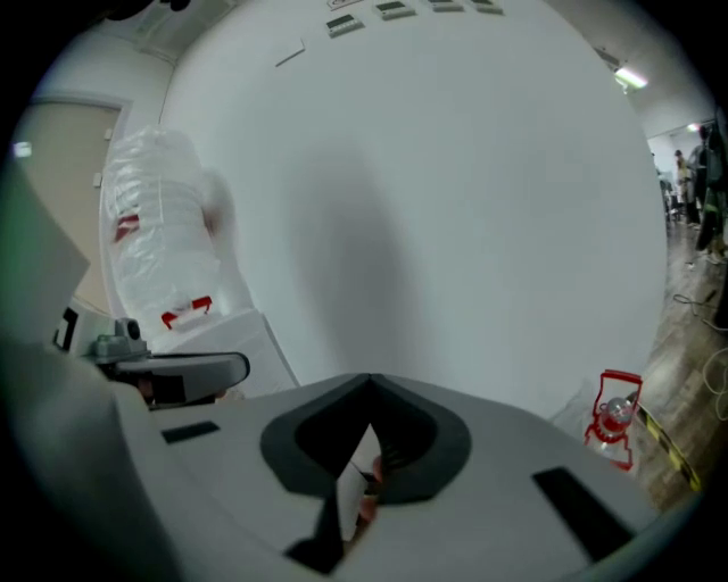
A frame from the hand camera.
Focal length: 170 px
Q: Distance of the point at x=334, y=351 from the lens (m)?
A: approximately 0.351 m
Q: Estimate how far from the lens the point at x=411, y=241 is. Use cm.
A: approximately 26.3 cm
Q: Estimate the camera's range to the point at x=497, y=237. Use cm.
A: approximately 23.0 cm
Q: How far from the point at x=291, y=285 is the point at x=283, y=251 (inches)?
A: approximately 2.8 in
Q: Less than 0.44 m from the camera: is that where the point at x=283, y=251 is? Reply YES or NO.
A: YES
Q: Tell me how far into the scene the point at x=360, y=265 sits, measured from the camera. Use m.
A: approximately 0.292 m
